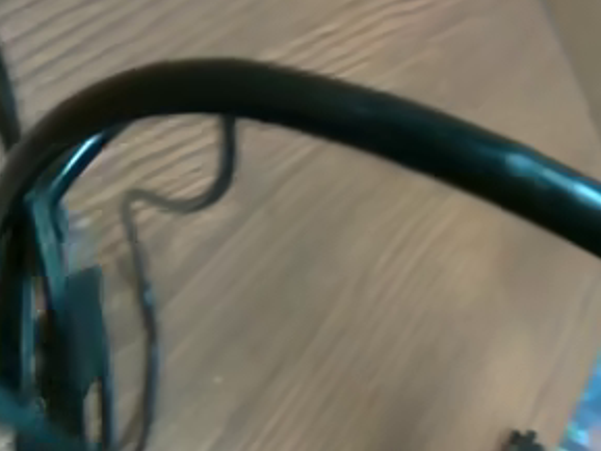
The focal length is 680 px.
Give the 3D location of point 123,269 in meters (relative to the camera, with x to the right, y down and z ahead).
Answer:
(-0.095, 0.023, 0.355)

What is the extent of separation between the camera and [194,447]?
35.9cm

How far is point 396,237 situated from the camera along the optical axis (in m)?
0.521

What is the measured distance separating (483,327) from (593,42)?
39.6 centimetres

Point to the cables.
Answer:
(44, 379)

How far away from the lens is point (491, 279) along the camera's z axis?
0.601 metres

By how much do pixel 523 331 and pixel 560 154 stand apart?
224 mm

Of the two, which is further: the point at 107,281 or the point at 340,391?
the point at 340,391

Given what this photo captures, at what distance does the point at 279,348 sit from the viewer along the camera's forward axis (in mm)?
418

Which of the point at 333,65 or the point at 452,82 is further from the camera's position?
the point at 452,82

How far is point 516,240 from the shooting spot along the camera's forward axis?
0.647 meters

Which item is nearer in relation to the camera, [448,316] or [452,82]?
[448,316]

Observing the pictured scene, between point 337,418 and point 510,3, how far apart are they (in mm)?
508

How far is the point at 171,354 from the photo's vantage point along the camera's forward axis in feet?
1.189

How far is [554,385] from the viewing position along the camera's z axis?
639 mm

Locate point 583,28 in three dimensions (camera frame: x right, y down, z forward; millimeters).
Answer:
(308, -215, 794)

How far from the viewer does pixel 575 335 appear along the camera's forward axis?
68.5 centimetres

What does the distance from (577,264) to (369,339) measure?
34.1 centimetres
